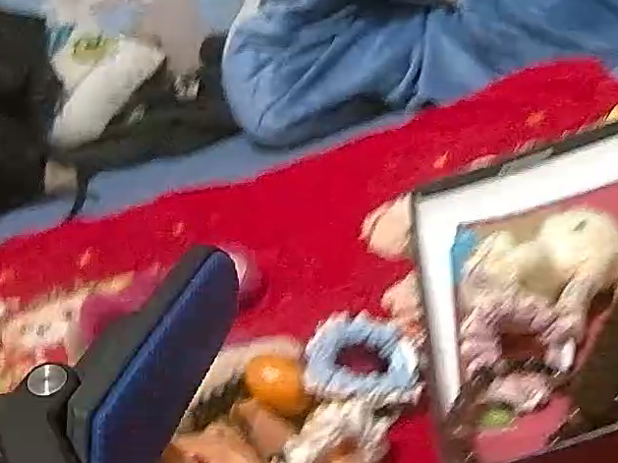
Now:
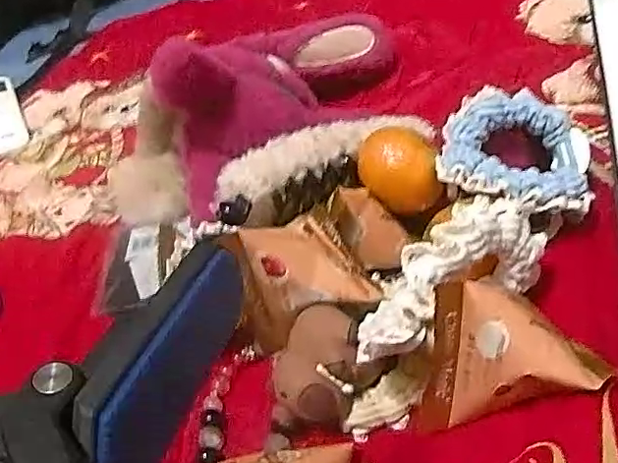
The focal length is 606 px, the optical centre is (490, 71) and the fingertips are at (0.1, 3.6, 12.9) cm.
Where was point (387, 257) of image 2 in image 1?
[278, 447]
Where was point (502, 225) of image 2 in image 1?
[351, 420]
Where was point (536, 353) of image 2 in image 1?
out of view
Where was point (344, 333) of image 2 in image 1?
out of view
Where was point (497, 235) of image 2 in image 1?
[348, 427]
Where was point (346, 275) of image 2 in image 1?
out of view
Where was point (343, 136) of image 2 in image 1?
[232, 360]
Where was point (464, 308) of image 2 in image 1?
out of view
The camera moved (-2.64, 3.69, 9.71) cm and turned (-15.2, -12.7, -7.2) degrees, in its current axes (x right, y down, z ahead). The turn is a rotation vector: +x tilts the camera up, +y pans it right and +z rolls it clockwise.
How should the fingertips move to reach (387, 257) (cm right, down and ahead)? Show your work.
Same point in image 1: (278, 447)
Lens distortion: too large to triangulate
Depth ≈ 24.0 cm
Right of the camera ≈ -4.3 cm
Down from the camera ≈ 7.7 cm
From the fingertips = (right, down, depth) - fingertips = (-4.3, 7.7, 24.0) - (0.1, 3.6, 12.9) = (-4.4, 4.1, 11.1) cm
If I closed now, would that point be between the fingertips? no
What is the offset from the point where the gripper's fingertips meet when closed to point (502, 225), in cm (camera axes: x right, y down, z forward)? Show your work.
Same point in image 1: (351, 420)
Lens distortion: too large to triangulate
Depth ≈ 19.5 cm
Right of the camera = (x - centre x) · depth / focal length = (502 - 490) · 19.5 / 606 = 0.4 cm
Down from the camera = (y - centre y) · depth / focal length = (225 - 71) · 19.5 / 606 = 5.0 cm
From the fingertips = (right, down, depth) - fingertips = (0.4, 5.0, 19.5) - (0.1, 3.6, 12.9) = (0.3, 1.4, 6.6) cm
If I closed now, would that point be between the fingertips? no
